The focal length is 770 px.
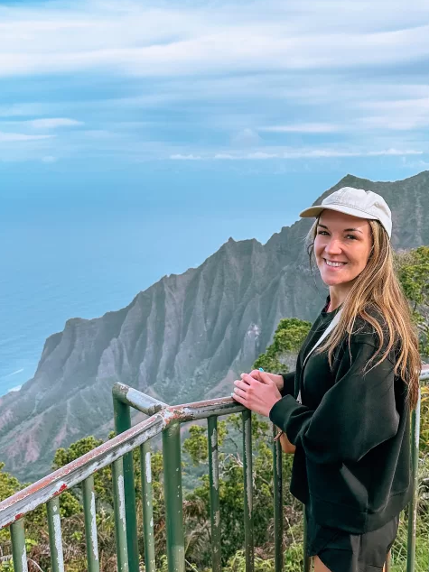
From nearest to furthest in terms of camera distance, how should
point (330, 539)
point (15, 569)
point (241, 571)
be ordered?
point (15, 569)
point (330, 539)
point (241, 571)

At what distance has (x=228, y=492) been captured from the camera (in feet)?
41.4

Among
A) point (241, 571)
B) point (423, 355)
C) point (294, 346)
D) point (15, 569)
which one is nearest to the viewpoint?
point (15, 569)

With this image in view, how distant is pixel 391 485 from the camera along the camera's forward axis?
1855mm

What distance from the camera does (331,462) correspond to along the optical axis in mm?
1789

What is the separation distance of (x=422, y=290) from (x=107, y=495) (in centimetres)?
1191

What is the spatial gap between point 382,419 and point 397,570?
89.7 inches

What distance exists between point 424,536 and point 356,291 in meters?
3.60

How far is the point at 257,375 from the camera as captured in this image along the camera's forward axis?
2.03m

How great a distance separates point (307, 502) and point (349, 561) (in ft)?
0.66

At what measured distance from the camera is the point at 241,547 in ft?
37.2

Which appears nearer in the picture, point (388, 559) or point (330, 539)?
point (330, 539)

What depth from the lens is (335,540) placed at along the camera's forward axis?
73.2 inches

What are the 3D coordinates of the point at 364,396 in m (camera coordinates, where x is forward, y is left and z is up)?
(1.71, -0.34, -0.25)

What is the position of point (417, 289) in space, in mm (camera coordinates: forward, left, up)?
(20149, -5392, -90)

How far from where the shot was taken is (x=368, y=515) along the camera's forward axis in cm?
182

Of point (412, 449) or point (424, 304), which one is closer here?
point (412, 449)

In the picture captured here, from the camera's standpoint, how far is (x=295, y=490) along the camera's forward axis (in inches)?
79.2

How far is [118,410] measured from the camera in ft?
6.99

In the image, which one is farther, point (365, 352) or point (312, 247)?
point (312, 247)

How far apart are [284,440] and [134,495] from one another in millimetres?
432

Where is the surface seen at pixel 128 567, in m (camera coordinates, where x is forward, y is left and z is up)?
(2.15, 0.24, -0.79)

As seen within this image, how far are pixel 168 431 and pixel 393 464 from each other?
23.0 inches
